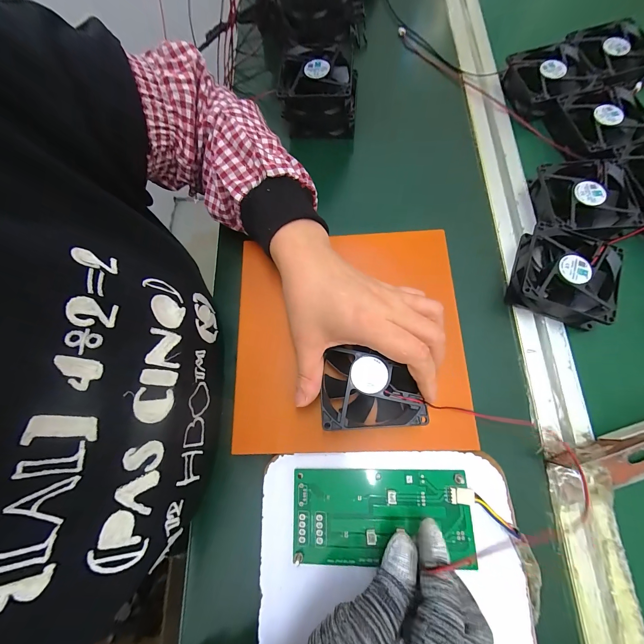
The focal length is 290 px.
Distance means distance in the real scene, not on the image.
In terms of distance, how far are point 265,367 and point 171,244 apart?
141 mm

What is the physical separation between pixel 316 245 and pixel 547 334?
0.231 metres

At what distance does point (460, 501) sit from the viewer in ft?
0.721

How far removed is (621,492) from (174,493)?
590 mm

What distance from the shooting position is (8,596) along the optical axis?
0.138 meters

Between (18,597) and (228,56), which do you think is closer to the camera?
(18,597)

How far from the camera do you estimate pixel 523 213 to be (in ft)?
1.010

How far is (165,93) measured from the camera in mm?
238

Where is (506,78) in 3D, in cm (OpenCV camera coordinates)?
(22.5, -29.7, 35.6)

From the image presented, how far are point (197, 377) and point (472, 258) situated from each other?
12.30 inches

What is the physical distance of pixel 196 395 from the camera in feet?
0.747

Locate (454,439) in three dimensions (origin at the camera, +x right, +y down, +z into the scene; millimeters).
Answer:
(108, 96, 237)

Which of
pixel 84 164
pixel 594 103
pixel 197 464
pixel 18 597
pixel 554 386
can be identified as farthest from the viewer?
pixel 594 103

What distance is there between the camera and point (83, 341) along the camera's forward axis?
0.568ft

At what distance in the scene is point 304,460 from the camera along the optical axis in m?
0.244

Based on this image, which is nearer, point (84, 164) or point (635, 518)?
point (84, 164)

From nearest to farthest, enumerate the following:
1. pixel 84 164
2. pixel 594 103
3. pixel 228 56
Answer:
pixel 84 164
pixel 594 103
pixel 228 56

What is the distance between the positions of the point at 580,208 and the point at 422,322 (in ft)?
0.738

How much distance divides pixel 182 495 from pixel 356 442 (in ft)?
0.442

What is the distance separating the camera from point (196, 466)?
225 mm

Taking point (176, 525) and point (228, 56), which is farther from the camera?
point (228, 56)

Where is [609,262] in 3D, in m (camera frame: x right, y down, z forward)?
(0.265, -0.055, 0.269)

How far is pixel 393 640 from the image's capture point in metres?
0.161
